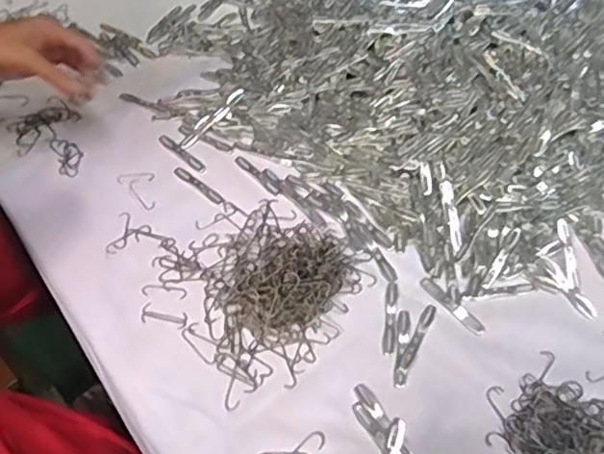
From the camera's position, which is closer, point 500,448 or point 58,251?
point 500,448

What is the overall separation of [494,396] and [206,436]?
233 mm

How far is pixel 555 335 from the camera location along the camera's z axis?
0.525m

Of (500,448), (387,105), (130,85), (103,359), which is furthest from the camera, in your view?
(130,85)

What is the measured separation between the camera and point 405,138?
0.624 m

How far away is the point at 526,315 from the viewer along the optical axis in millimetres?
536

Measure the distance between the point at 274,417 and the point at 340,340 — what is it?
0.284 ft

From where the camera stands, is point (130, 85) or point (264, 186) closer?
point (264, 186)

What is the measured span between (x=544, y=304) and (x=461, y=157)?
0.528 feet

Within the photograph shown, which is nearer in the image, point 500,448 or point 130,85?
point 500,448

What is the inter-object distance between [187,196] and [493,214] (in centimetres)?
30.3

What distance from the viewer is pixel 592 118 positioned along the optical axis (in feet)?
2.098

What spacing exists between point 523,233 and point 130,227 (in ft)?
1.237

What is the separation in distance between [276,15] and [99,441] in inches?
21.85

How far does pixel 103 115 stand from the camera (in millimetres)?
689

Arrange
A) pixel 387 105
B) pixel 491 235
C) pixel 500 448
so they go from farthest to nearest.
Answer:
pixel 387 105
pixel 491 235
pixel 500 448

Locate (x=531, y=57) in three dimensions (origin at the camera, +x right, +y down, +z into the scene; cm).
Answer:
(24.0, -17.8, 63.8)

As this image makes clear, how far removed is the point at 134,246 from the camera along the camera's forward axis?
1.919 ft

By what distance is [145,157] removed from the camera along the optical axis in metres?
0.647

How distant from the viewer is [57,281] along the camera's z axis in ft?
1.857

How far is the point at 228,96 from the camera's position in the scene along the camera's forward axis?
2.270 feet

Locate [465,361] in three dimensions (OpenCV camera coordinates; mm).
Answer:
(137, 113, 511)

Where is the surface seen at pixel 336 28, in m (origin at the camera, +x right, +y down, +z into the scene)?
(0.040, -0.233, 0.714)
